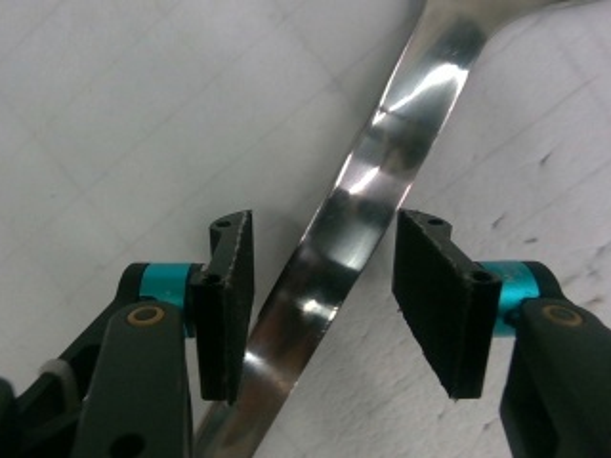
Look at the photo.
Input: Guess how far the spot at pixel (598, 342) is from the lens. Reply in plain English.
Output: The camera is 6.1 centimeters from the spot at pixel (598, 342).
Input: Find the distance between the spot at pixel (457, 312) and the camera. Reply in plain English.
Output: Close to 7.0 centimeters.
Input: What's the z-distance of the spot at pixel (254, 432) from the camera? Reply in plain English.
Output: Estimated at 9.3 centimeters.
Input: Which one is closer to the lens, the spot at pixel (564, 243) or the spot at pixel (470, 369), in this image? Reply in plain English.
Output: The spot at pixel (470, 369), I think.
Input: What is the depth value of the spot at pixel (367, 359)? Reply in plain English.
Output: Looks like 11.8 centimeters.
